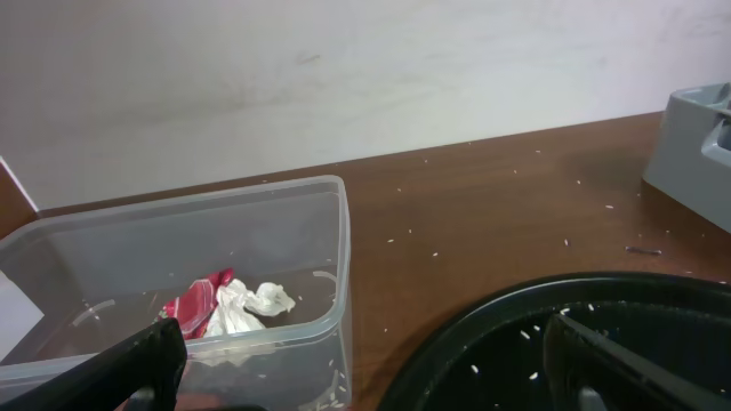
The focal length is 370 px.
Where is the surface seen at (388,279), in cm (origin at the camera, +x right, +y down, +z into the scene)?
(2.1, 7.2, 36.3)

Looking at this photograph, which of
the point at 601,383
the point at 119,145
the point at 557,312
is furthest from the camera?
the point at 119,145

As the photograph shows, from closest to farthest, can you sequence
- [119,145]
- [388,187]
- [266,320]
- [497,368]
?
[497,368]
[266,320]
[388,187]
[119,145]

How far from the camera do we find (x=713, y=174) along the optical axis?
36.0 cm

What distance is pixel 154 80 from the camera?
55.7 cm

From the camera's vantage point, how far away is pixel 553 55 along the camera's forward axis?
1.883 ft

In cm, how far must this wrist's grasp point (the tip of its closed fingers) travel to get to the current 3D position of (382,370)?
20.4

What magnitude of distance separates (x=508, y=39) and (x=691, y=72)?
321mm

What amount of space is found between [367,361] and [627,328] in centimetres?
19.6

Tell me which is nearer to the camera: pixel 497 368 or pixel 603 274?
pixel 497 368

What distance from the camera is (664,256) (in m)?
0.337

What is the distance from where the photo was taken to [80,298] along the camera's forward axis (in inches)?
15.38

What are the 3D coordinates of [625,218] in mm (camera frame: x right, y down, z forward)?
(276, 14, 393)

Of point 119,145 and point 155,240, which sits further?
point 119,145

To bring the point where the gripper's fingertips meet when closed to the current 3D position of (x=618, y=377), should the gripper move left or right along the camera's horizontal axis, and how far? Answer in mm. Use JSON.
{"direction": "right", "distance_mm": 47}

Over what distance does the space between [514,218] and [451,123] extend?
248 millimetres

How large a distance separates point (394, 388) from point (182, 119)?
1.745 ft

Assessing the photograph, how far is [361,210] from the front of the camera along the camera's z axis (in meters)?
0.484

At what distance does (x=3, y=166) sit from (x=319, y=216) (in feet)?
1.996

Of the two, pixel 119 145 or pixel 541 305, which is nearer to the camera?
pixel 541 305

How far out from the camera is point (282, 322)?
33.0 cm

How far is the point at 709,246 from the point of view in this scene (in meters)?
0.340

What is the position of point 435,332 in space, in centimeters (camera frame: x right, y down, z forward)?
(5.2, 9.7, 28.2)

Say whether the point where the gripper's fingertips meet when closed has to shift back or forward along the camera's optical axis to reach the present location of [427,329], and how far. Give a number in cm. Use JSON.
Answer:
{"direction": "forward", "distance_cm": 21.0}

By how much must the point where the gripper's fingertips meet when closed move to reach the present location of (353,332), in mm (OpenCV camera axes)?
(-11, 73, 218)

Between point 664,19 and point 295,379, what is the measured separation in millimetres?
713

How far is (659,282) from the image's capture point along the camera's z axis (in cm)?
28.7
